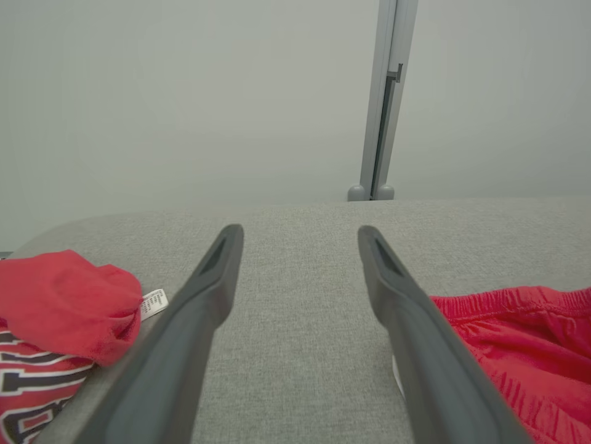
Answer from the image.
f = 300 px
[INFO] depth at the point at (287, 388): 19 centimetres
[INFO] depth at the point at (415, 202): 40 centimetres
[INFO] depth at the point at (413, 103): 60 centimetres
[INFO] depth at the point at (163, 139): 63 centimetres
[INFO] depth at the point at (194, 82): 57 centimetres
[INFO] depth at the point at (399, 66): 56 centimetres
